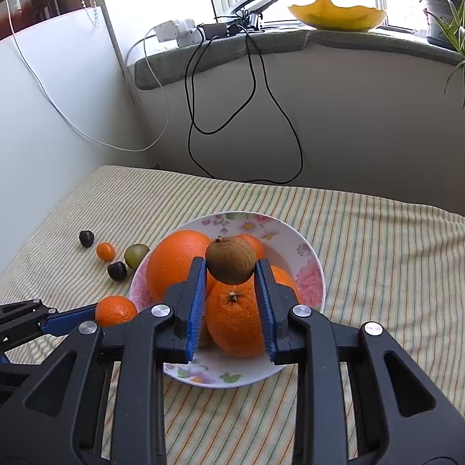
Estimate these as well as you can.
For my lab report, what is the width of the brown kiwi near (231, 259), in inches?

Approx. 1.0 inches

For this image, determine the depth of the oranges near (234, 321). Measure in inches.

Approx. 5.5 inches

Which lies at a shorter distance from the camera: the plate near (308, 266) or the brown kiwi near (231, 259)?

The brown kiwi

